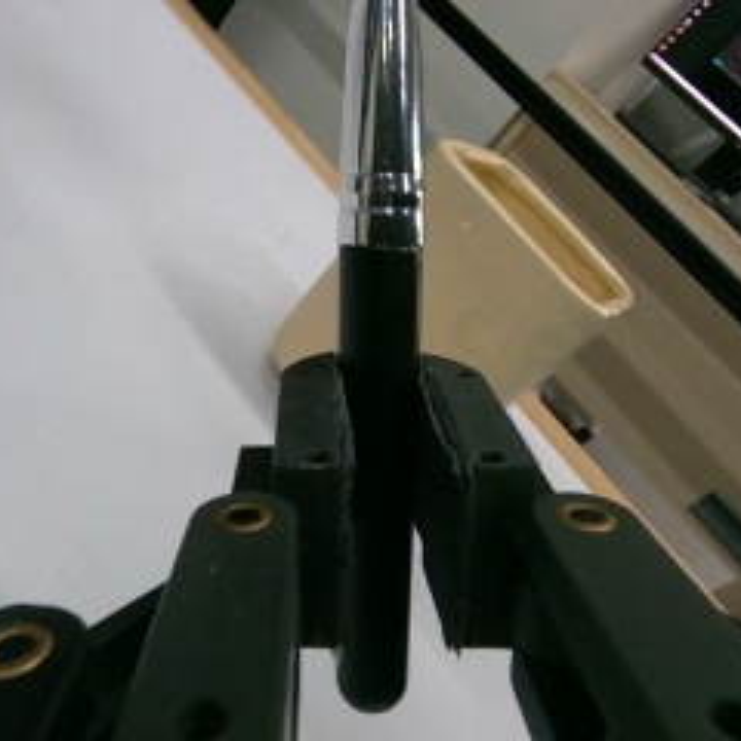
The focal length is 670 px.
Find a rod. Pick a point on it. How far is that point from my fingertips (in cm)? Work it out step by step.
Where the fingertips would meet: at (372, 409), depth ≈ 11.2 cm
Rod: at (381, 192), depth ≈ 9.1 cm
Ahead = object depth - fingertip depth = 9.1 - 11.2 = -2.1 cm
Right of the fingertips ≈ 0.0 cm
Down from the fingertips ≈ -3.1 cm
Distance = sqrt(ahead^2 + right^2 + down^2) = sqrt((-2.1)^2 + 0.0^2 + (-3.1)^2) = 3.7 cm
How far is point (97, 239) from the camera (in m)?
0.26
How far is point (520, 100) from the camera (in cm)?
106.0
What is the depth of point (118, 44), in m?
0.40
